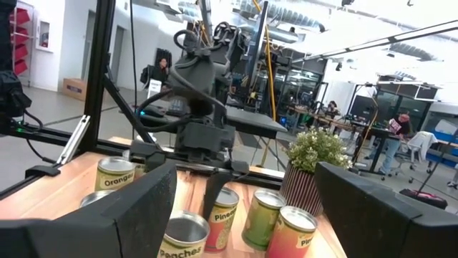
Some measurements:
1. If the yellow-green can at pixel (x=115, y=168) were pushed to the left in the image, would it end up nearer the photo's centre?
No.
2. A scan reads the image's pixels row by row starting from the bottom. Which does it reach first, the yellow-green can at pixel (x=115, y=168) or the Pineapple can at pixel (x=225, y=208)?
The Pineapple can.
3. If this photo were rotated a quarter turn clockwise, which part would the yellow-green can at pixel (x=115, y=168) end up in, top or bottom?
Top.
